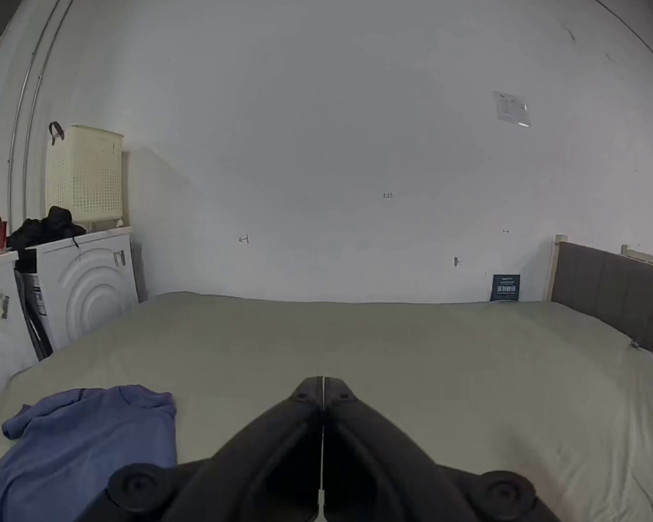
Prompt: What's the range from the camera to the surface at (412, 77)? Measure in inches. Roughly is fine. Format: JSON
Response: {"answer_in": 39}

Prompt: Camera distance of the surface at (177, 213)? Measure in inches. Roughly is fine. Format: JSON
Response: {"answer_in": 46}

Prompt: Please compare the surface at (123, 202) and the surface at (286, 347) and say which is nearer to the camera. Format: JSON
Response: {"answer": "surface at (286, 347)"}

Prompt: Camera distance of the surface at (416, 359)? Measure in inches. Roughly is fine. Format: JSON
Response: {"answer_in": 26}

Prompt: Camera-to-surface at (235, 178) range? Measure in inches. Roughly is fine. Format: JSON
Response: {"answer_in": 44}

